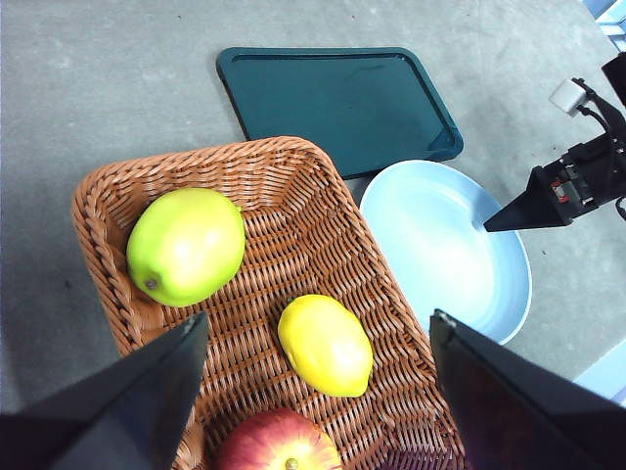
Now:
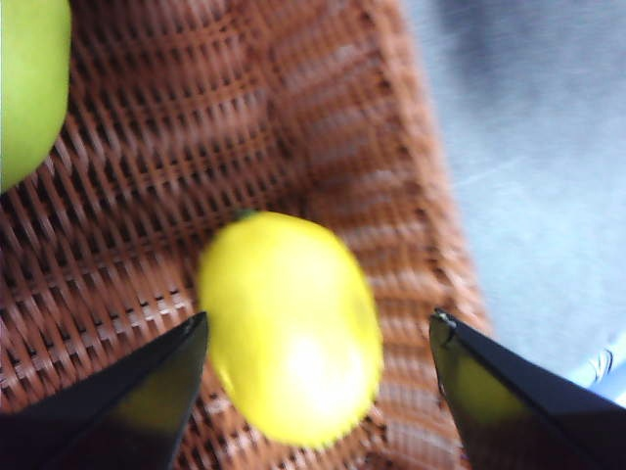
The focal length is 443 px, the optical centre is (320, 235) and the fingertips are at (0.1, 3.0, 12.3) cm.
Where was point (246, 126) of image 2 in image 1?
[300, 268]
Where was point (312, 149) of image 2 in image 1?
[330, 273]
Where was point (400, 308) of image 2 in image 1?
[387, 342]
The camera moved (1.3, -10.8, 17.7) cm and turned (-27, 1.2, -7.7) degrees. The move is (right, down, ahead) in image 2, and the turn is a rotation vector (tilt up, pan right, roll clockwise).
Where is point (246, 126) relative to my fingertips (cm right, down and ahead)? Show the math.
In image 1: (300, 268)
Lens distortion: small
With the camera's turn undone = (300, 268) rotated by (27, -1.2, 7.7) degrees = (299, 46)
Disparity in y = 46 - 126 = -80 px
Pixels from centre = 46 - 235 = -189 px
Depth = (focal length * move down - pixels from centre * move ahead) / disparity = (443 * (-10.8) - (-189) * 17.7) / (-80) = (-4784.4 - (-3345.3)) / (-80) = -1439.1 / (-80) = 18.0 cm
Right of the camera = (x - centre x) * depth / focal length = (246 - 320) * 18.0 / 443 = -3.0 cm
Down from the camera = (y - centre y) * depth / focal length = (126 - 235) * 18.0 / 443 = -4.4 cm
Offset = (right, down, depth) - fingertips = (-3.0, -4.4, 18.0) - (0.1, 3.0, 12.3) = (-3.1, -7.4, 5.7) cm
Would the fingertips close on that exact spot? no
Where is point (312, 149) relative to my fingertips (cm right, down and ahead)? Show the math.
In image 1: (330, 273)
Lens distortion: small
With the camera's turn undone = (330, 273) rotated by (27, -1.2, 7.7) degrees = (330, 56)
Disparity in y = 56 - 149 = -93 px
Pixels from centre = 56 - 235 = -179 px
Depth = (focal length * move down - pixels from centre * move ahead) / disparity = (443 * (-10.8) - (-179) * 17.7) / (-93) = (-4784.4 - (-3168.3)) / (-93) = -1616.1 / (-93) = 17.4 cm
Right of the camera = (x - centre x) * depth / focal length = (312 - 320) * 17.4 / 443 = -0.3 cm
Down from the camera = (y - centre y) * depth / focal length = (149 - 235) * 17.4 / 443 = -3.4 cm
Offset = (right, down, depth) - fingertips = (-0.3, -3.4, 17.4) - (0.1, 3.0, 12.3) = (-0.4, -6.4, 5.1) cm
Would the fingertips close on that exact spot? no
